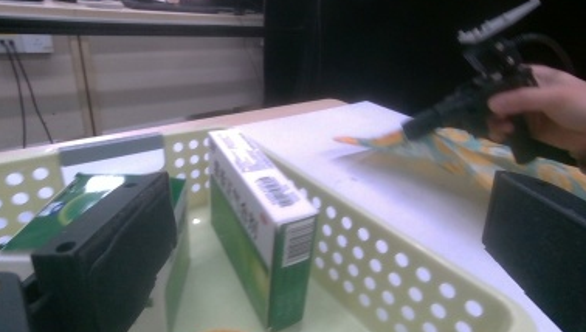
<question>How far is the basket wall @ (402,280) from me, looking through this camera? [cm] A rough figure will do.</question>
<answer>~20 centimetres</answer>
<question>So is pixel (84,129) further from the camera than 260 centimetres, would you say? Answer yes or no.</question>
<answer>no</answer>
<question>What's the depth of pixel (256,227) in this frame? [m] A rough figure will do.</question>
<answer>~0.21 metres</answer>
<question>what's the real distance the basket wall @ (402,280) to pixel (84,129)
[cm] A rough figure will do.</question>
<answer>~158 centimetres</answer>
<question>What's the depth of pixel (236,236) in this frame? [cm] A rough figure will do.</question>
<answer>~25 centimetres</answer>
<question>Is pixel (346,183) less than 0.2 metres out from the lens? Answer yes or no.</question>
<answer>no</answer>
